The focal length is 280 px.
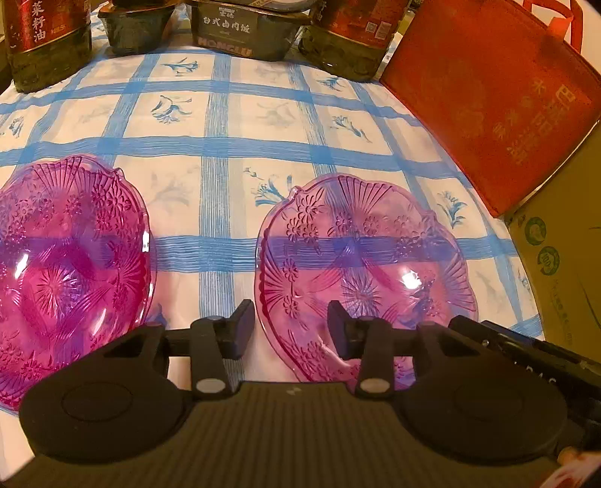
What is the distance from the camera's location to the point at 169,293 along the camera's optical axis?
0.176 m

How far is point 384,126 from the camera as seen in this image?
35.6 cm

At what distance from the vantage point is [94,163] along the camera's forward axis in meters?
0.162

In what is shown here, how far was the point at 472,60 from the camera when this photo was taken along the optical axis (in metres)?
0.278

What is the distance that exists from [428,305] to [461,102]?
31.2 centimetres

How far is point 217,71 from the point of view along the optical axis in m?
0.330

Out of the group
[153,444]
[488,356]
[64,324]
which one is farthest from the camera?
[64,324]

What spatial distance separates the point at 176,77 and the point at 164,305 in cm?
29.6

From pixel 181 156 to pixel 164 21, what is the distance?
11.21 inches

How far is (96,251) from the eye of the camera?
163mm

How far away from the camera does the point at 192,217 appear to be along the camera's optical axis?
8.32 inches

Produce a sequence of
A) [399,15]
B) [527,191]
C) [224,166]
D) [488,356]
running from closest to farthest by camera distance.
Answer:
[488,356] → [224,166] → [527,191] → [399,15]

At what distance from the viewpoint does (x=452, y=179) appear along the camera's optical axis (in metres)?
0.336

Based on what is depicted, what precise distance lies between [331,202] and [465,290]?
0.135 meters

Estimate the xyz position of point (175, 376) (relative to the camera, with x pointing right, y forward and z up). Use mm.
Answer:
(-71, 144, -85)

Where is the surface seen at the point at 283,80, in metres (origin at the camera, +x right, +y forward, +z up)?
(-0.014, 0.352, 0.222)

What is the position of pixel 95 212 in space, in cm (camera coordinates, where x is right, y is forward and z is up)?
(-14.3, 16.6, 1.8)

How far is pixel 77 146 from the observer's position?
0.698ft

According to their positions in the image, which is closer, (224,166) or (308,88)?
(224,166)

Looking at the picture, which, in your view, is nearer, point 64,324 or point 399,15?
point 64,324

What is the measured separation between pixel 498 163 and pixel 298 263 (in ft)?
1.077

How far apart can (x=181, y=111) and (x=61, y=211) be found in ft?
0.565

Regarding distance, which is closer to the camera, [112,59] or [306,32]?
[112,59]
